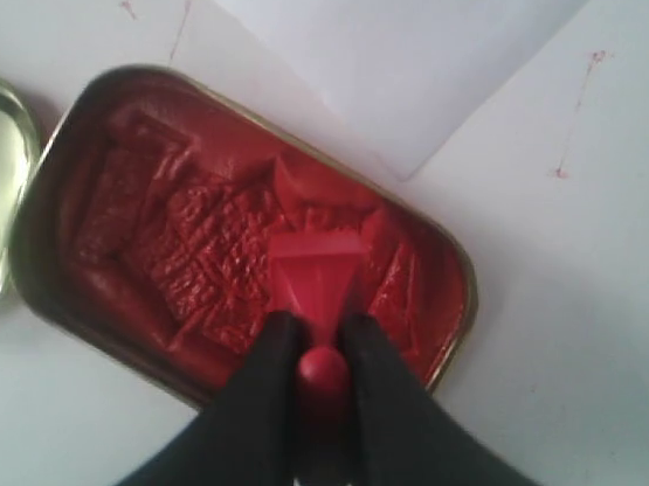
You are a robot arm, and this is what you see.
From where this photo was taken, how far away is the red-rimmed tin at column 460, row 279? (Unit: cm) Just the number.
18
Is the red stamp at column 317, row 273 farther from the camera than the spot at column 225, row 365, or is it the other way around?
spot at column 225, row 365
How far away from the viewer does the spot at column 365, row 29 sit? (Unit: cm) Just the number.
19
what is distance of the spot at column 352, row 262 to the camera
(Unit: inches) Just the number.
5
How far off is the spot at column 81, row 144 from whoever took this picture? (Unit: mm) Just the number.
178
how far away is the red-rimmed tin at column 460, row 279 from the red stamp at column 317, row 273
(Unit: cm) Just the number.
8
